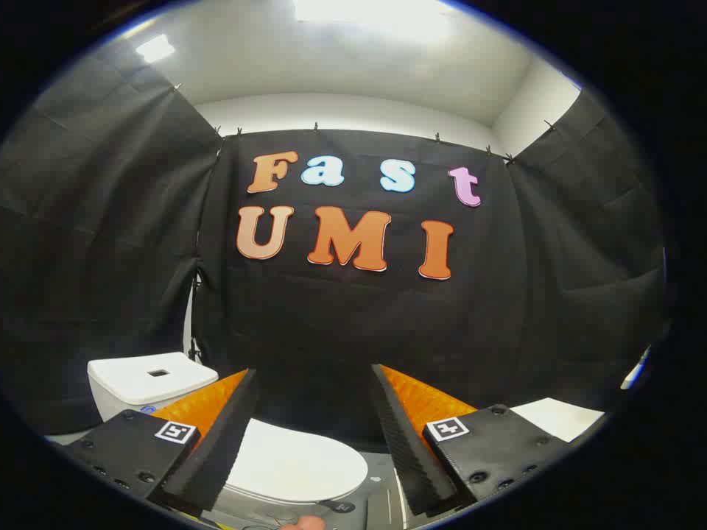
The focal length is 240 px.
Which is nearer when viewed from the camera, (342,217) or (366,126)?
(342,217)

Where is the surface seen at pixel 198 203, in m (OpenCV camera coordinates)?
(-0.921, -0.447, 1.204)

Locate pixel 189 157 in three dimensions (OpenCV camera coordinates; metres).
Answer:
(-0.962, -0.782, 1.088)

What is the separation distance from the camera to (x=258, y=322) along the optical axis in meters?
1.09

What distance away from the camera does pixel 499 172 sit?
123.1 centimetres

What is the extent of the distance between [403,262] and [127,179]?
4.584 ft

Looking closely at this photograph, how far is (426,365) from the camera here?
39.32 inches

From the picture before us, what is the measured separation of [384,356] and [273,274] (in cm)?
69.1

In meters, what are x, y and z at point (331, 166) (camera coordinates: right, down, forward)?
(-0.102, -0.623, 1.230)

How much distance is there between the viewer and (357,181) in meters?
1.20

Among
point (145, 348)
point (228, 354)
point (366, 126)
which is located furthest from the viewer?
point (366, 126)

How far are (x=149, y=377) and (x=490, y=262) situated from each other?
1.41m

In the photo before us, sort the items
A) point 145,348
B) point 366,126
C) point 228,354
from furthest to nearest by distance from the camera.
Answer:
point 366,126 > point 228,354 > point 145,348

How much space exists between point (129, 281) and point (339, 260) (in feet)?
3.27

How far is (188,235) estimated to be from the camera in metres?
1.13

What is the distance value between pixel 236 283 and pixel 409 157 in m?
1.25

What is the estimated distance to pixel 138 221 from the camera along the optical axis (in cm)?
78.3

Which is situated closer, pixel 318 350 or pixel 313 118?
pixel 318 350

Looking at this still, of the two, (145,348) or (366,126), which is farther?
(366,126)

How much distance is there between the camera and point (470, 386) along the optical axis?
967 mm

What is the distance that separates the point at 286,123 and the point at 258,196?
0.74m

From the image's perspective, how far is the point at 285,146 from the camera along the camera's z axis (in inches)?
51.29

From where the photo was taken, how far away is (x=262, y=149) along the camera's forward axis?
1312mm
